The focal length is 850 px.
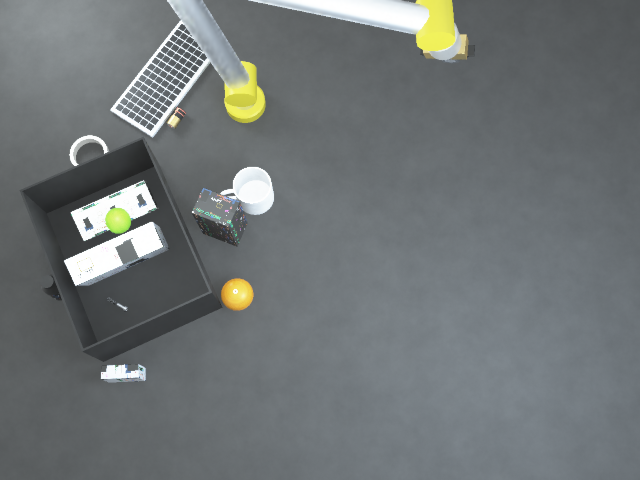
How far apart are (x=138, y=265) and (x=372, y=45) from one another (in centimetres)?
80.9

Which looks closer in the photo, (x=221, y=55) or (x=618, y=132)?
(x=221, y=55)

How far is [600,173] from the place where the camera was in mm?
2056

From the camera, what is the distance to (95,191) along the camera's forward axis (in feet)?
6.767

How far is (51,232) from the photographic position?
200.8 cm

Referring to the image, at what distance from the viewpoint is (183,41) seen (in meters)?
2.157

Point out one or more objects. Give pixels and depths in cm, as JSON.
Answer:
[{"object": "mug", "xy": [252, 190], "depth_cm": 205.8}]

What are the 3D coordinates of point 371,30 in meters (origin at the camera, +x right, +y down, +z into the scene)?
(0.132, -0.539, 2.173)

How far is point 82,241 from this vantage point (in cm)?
203.3

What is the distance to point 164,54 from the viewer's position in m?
2.148

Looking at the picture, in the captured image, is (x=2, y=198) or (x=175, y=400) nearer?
(x=175, y=400)

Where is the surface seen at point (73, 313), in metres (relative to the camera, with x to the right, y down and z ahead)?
(-0.540, 0.161, 1.852)

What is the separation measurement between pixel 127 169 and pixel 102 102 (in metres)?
0.224

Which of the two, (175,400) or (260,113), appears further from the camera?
(260,113)

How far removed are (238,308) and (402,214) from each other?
17.90 inches

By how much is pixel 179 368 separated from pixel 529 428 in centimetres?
80.6

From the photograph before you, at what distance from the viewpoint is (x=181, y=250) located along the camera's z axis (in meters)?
2.022

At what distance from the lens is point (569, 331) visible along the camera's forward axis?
1954 mm
